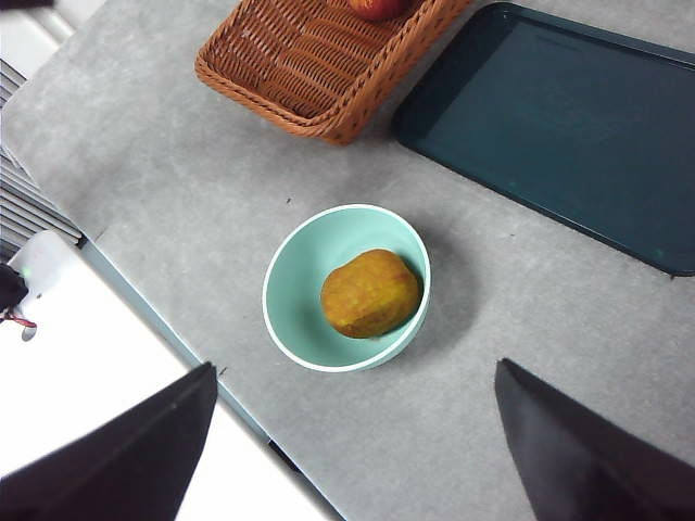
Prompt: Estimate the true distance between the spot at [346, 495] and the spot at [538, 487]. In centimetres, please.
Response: about 25 cm

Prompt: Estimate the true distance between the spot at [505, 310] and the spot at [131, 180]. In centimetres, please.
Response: about 40 cm

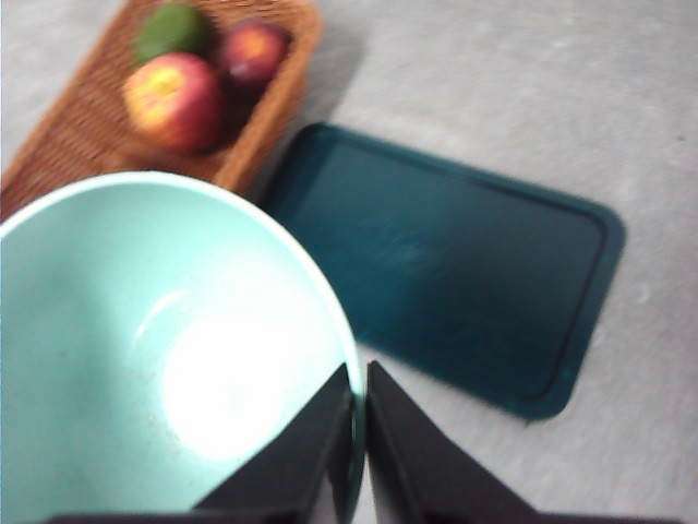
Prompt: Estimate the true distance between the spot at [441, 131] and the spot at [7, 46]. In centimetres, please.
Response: about 50 cm

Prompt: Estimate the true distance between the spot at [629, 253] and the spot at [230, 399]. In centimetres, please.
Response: about 30 cm

